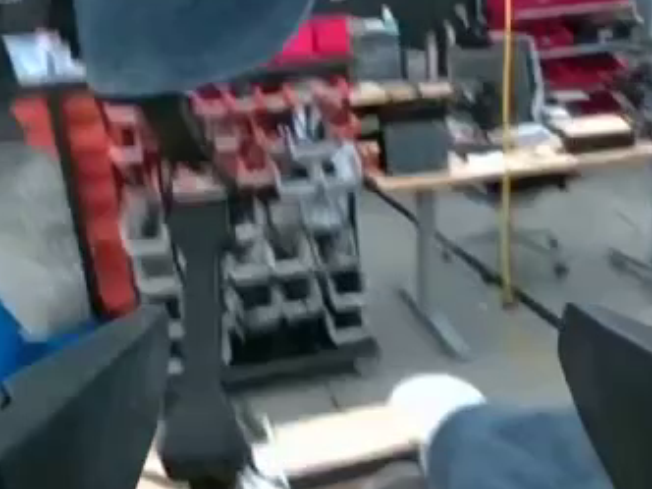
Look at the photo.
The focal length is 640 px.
I need to know which of pixel x=270, y=201 and pixel x=152, y=342 is farther from the camera. Tell me briefly.
Of pixel x=270, y=201 and pixel x=152, y=342, the one farther from the camera is pixel x=270, y=201.
What is the distance between the camera and pixel x=558, y=260? Tell me briefly.
Pixel x=558, y=260 lies at roughly 3.40 metres from the camera.
Say whether pixel x=452, y=146 is located less than 1 metre from the camera that shot this.
no
How far away does pixel x=399, y=114 sit from the point where this was shot? Tell me briefly.
Pixel x=399, y=114 is at a depth of 2.35 metres.
Could you tell me how far apart pixel x=452, y=146 and pixel x=152, y=342 really are? Tell me briefly.
The distance of pixel x=452, y=146 from pixel x=152, y=342 is about 2.63 metres.
